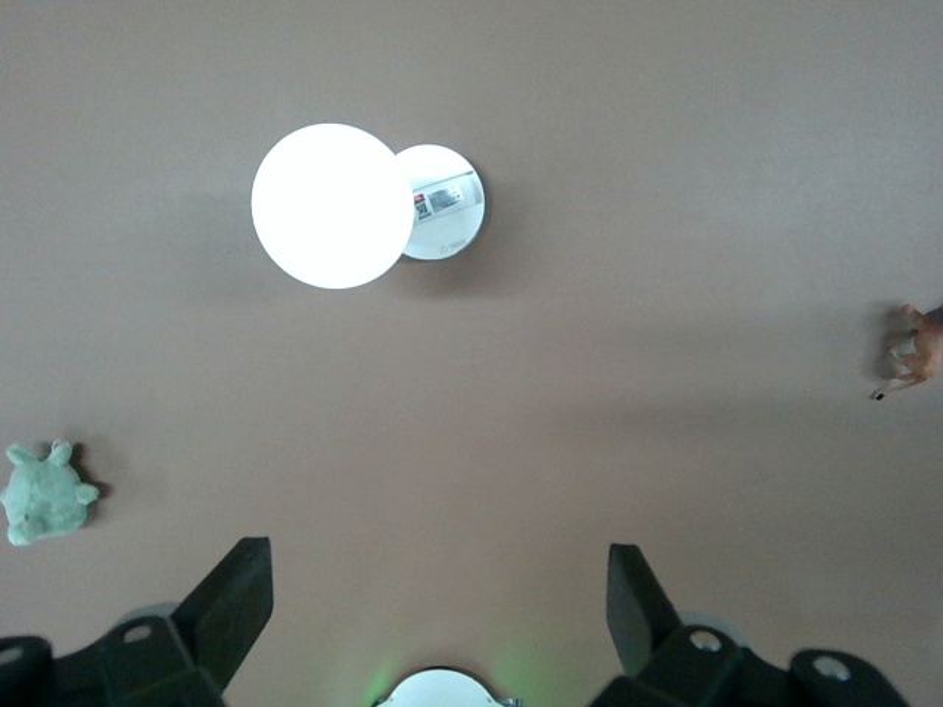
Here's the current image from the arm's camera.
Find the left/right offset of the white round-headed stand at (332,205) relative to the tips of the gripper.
Just about 3.7 inches left.
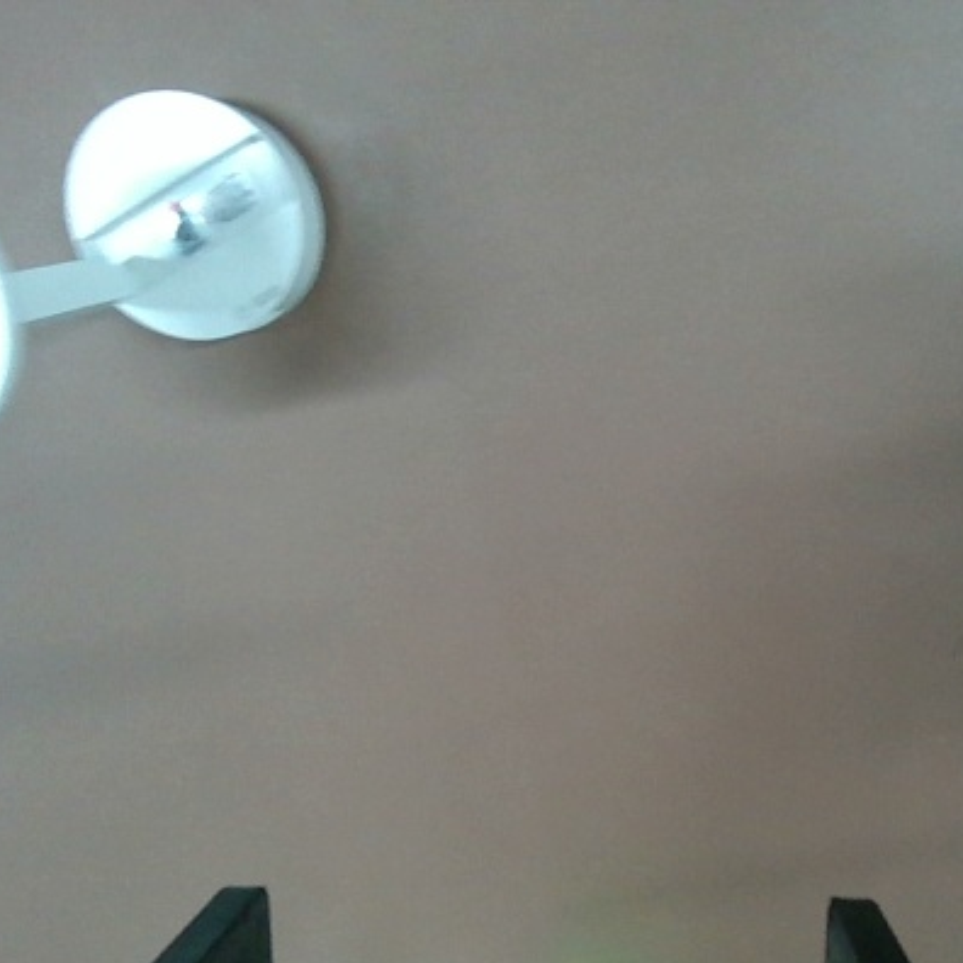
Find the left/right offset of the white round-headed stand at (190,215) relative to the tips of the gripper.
Just about 7.9 inches left.
